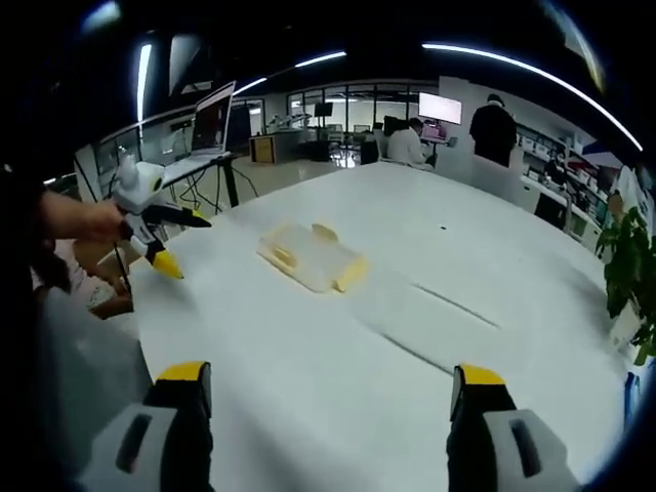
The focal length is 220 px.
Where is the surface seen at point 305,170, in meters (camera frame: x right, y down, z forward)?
(-0.456, -1.784, 3.875)

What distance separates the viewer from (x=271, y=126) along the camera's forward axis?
4546mm

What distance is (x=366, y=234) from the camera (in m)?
0.424

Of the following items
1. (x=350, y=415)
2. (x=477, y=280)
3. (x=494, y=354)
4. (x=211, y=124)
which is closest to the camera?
(x=350, y=415)

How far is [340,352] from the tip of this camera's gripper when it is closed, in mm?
105

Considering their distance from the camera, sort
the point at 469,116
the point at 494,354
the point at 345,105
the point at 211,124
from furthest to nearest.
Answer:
the point at 345,105 → the point at 469,116 → the point at 211,124 → the point at 494,354

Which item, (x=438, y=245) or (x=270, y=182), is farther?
(x=270, y=182)

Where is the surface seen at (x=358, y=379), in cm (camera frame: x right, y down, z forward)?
(2.9, 11.9, 19.6)

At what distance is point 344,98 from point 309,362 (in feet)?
21.192

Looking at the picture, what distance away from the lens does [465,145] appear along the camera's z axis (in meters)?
3.184

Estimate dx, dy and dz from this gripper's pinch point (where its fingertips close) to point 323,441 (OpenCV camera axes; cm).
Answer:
(-1.7, 10.4, 1.6)

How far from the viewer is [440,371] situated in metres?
0.194

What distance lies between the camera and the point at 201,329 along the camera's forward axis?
0.788 feet

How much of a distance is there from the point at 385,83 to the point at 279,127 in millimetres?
3041

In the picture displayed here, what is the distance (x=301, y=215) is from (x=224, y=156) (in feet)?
1.063

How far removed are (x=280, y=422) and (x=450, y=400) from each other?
172 millimetres

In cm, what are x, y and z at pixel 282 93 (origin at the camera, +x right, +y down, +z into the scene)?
(-143.0, -513.8, 492.4)

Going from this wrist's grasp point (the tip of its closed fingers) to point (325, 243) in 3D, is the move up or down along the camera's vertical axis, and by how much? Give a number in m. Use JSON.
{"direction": "up", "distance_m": 0.091}

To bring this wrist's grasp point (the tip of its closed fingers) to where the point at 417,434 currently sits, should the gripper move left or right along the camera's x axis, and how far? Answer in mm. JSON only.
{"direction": "right", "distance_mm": 71}

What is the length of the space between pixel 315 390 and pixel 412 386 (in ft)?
0.328

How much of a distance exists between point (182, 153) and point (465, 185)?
21.046 ft

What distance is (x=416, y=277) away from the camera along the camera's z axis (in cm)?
32.0

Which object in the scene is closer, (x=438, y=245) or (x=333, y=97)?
(x=438, y=245)

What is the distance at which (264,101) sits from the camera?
4.846 metres

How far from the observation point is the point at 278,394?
182 mm

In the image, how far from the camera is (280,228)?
1.483 feet

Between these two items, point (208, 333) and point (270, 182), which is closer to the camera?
point (208, 333)
